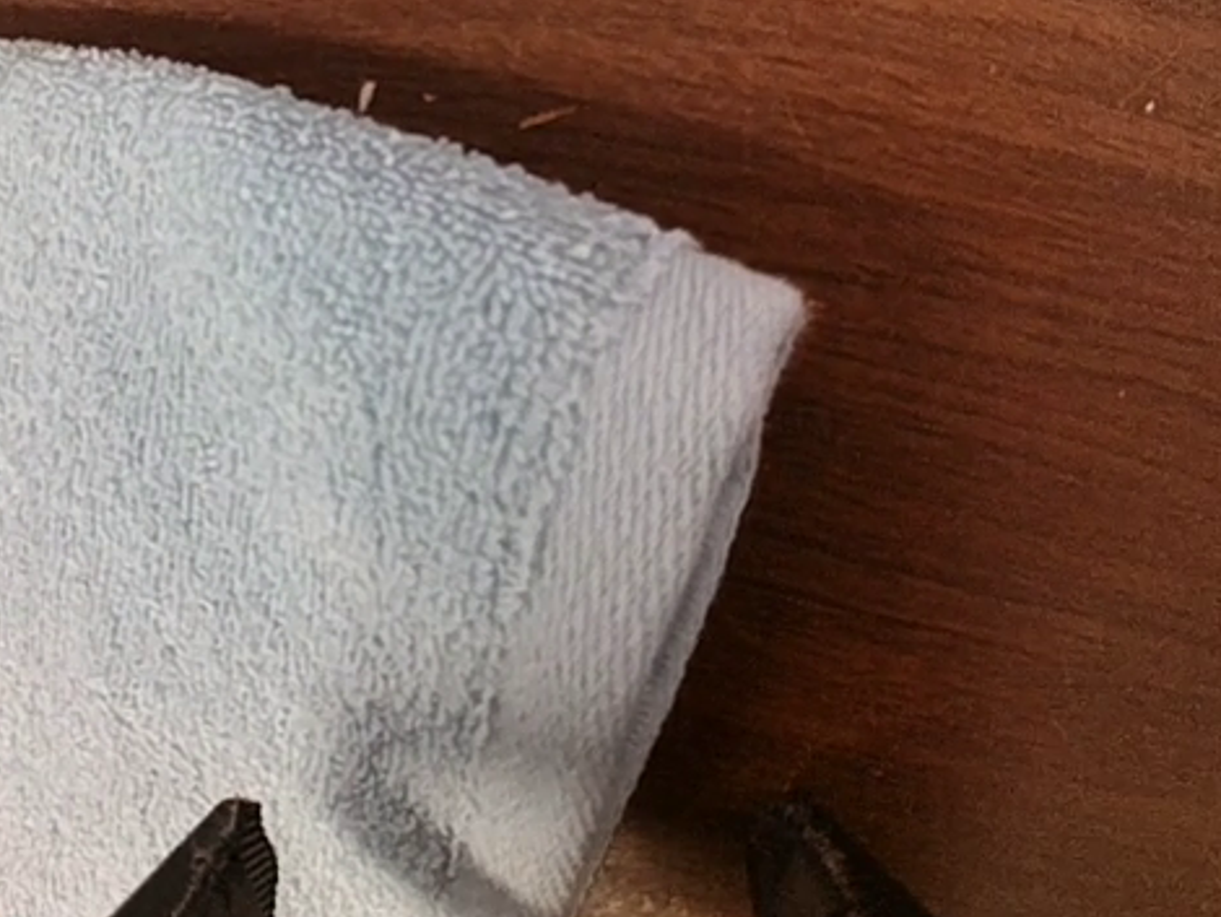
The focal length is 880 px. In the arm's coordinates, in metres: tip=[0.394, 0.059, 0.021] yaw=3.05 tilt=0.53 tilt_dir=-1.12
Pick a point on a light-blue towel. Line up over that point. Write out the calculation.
Light-blue towel: pixel (120, 432)
Where the gripper would land: (513, 843)
Error right in the picture: about -0.053 m
Error up in the picture: about 0.048 m
Picture right, in the arm's axes = (cos(yaw), sin(yaw)) = (cos(3.05), sin(3.05)) = (-0.996, 0.091)
Picture up, in the arm's axes = (-sin(yaw), cos(yaw)) = (-0.091, -0.996)
Move = error right * picture right + error up * picture up = -0.053 * (-0.996, 0.091) + 0.048 * (-0.091, -0.996) = (0.048, -0.053) m
Target = tip + move = (0.394, 0.059) + (0.048, -0.053) = (0.442, 0.006) m
Length of the move = sqrt(0.048^2 + (-0.053)^2) = 0.072 m
Lined up before moving (within 0.02 m)? 0.072 >= 0.02, so no
